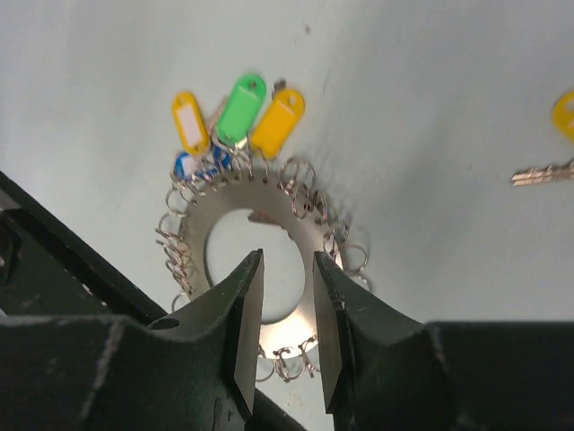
approach-axis distance from fingertips to the small key at <554, 172>:
4.5 cm
Euclidean distance to the yellow tag at <560, 118> from fingertips:
14.8 cm
forward reach from the gripper tips to the yellow-tagged key at <285, 109>:
11.3 cm
